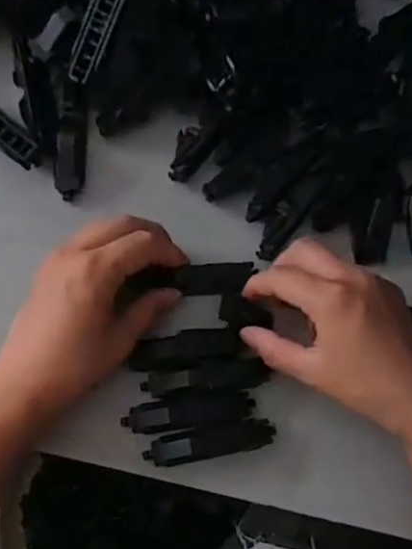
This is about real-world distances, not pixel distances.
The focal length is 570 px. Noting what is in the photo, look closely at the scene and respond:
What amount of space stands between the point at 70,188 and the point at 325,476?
0.816 ft

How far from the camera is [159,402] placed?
343mm

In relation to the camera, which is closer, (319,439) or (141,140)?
(319,439)

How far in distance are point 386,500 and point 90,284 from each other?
0.752ft

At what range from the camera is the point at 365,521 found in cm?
34.9

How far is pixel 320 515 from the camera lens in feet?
1.155

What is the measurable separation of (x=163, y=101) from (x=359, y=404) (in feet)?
0.767

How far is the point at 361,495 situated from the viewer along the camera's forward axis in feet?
1.145

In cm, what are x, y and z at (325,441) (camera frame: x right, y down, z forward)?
(7.7, 10.8, 34.8)

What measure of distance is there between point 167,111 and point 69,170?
0.077m

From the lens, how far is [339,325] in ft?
1.025

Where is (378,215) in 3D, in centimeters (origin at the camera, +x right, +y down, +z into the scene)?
(11.7, -3.6, 39.8)

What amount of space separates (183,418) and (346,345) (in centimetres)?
10.6

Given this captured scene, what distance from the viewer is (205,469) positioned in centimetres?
34.3

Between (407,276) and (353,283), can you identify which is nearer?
(353,283)

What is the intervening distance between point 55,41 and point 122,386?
215 millimetres

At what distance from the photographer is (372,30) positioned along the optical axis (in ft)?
1.461

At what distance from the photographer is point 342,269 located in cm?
33.1

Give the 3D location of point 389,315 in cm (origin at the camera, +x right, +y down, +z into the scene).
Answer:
(10.5, 2.6, 32.5)

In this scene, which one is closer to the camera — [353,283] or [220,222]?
[353,283]

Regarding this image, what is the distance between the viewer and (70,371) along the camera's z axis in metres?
0.306
